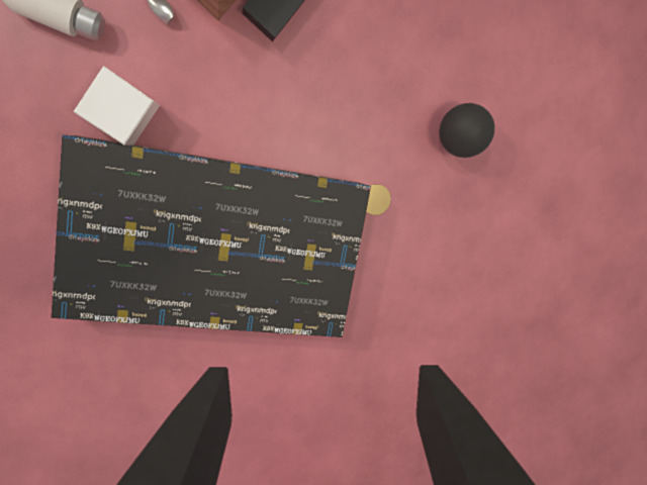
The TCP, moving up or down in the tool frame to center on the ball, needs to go 1.9in up.
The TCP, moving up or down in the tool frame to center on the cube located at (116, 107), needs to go 2.5in up.
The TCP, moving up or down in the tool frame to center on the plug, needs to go 4.5in up.
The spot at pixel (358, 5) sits 11.2in from the gripper's fingertips.
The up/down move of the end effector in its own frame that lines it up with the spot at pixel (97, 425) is 6.6in down.
